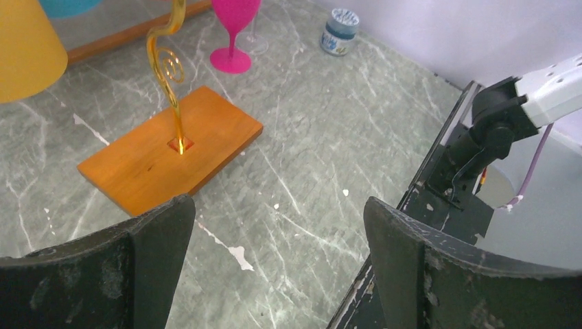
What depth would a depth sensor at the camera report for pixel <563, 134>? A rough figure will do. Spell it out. Sixty-three centimetres.
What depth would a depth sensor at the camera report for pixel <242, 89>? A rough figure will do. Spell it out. Fifty-one centimetres.
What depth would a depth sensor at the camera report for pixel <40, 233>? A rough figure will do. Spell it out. Thirty-one centimetres.
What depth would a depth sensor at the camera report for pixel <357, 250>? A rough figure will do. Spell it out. Thirty-eight centimetres.
